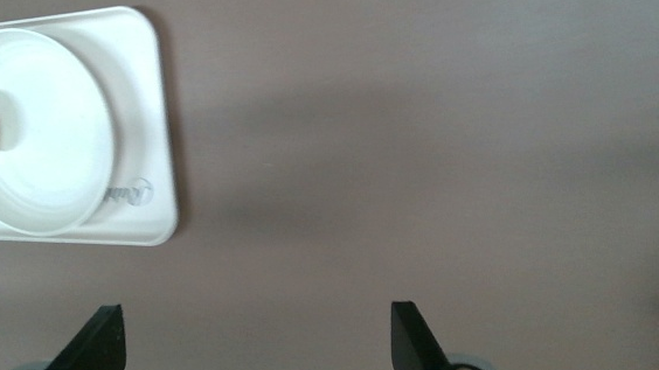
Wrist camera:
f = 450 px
Prompt: How big is the sideways gap from the hand to the plate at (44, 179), and which way?
Response: Left by 23 centimetres

Prompt: What is the forward (approach-axis) distance from the jaw tips to the plate?
Response: 29 centimetres

